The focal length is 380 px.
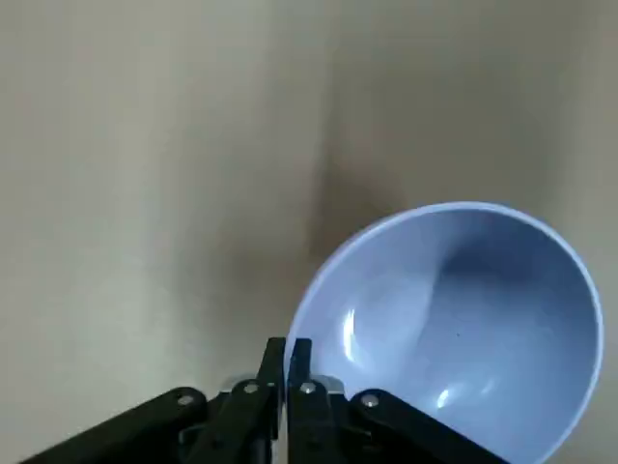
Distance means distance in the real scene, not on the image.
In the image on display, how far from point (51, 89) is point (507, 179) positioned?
24.9 cm

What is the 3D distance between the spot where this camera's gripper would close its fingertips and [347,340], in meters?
0.030

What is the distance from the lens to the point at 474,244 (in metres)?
0.150

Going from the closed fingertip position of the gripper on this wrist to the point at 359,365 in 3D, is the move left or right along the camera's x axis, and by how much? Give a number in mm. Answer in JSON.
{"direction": "right", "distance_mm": 31}

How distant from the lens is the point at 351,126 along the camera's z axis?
201mm

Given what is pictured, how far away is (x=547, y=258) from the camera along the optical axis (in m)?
0.139

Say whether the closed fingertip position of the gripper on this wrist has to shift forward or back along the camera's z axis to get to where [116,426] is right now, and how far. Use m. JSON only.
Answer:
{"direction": "back", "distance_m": 0.065}

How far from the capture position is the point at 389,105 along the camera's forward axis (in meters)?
0.200

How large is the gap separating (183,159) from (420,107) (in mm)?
130

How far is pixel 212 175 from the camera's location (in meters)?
0.202

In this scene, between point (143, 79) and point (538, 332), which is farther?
point (143, 79)

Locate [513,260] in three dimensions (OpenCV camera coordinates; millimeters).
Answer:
(81, 9, 149)

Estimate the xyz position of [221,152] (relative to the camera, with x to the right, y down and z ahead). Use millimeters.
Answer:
(-48, -45, 200)

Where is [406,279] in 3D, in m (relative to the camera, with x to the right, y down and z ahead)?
(0.042, 0.019, 0.167)

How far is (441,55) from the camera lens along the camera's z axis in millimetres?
197

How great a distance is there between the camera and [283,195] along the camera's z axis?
205 millimetres

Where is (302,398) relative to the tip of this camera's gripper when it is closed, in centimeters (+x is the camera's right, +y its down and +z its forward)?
(0.6, -0.6, -5.2)

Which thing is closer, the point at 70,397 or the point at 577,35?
the point at 577,35

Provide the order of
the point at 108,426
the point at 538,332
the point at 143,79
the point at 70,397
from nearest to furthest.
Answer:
the point at 108,426 → the point at 538,332 → the point at 143,79 → the point at 70,397

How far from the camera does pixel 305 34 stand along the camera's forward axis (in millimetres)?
193

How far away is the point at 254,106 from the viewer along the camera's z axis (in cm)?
19.7

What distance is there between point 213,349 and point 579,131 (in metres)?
0.240

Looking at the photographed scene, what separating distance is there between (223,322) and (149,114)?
0.393ft

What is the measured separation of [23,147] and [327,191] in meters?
0.163

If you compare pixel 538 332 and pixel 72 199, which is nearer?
pixel 538 332

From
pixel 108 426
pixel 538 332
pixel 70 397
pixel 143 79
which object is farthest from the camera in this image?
pixel 70 397

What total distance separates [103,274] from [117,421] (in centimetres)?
13.5
